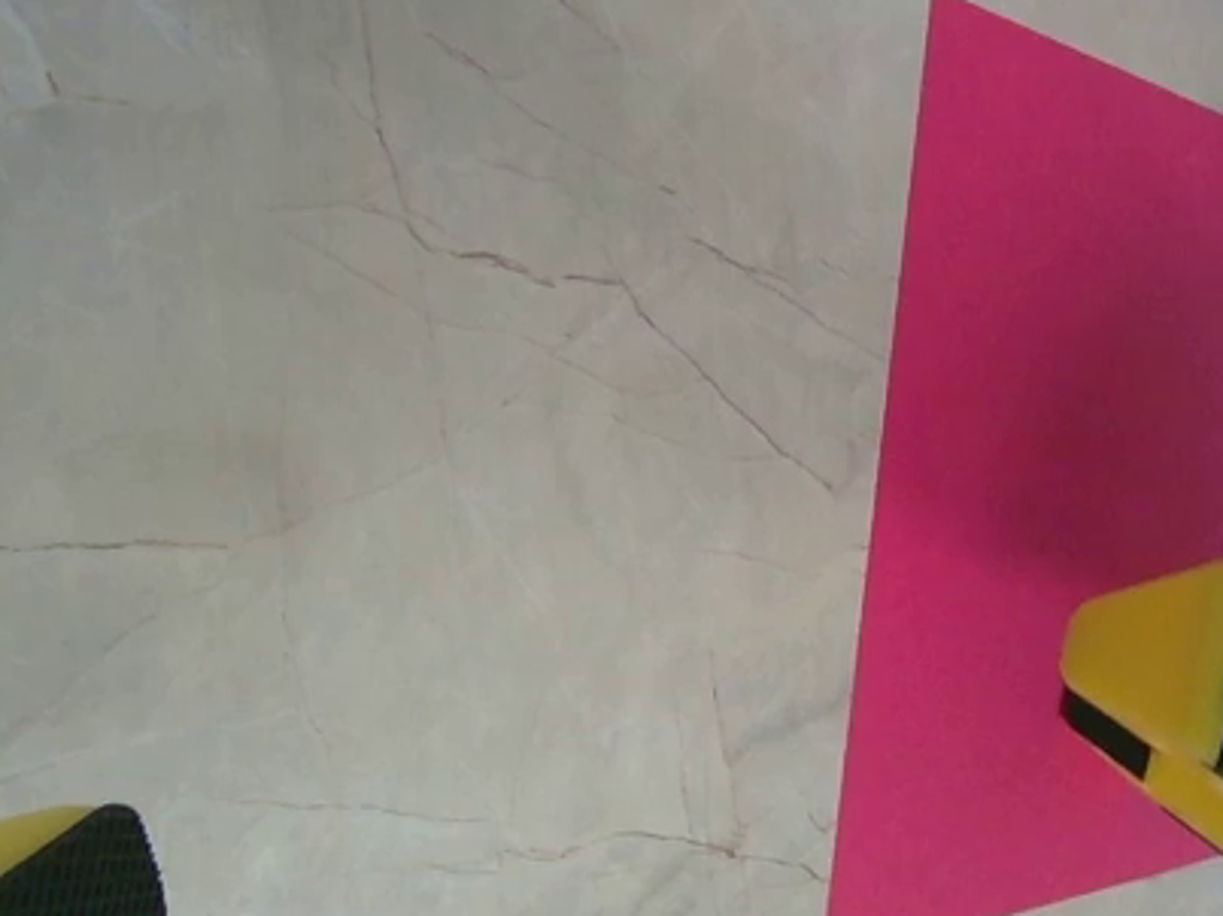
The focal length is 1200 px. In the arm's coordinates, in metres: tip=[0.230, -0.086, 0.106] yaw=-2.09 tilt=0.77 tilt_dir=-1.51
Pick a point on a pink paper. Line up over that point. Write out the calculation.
Pink paper: at (1136, 274)
Going straight down, the gripper lands at: (309, 642)
Error right in the picture ≈ 0.190 m
Error up in the picture ≈ 0.054 m
Picture right, in the arm's axes = (cos(yaw), sin(yaw)) = (cos(-2.09), sin(-2.09)) = (-0.496, -0.868)
Picture up, in the arm's axes = (-sin(yaw), cos(yaw)) = (0.868, -0.496)
Move = error right · picture right + error up · picture up = 0.190 · (-0.496, -0.868) + 0.054 · (0.868, -0.496) = (-0.047, -0.192) m
Goal = tip + move = (0.230, -0.086) + (-0.047, -0.192) = (0.183, -0.278) m
Distance to move = √((-0.047)² + (-0.192)²) = 0.198 m
Already lined up (within 0.02 m)? 0.198 ≥ 0.02, so no
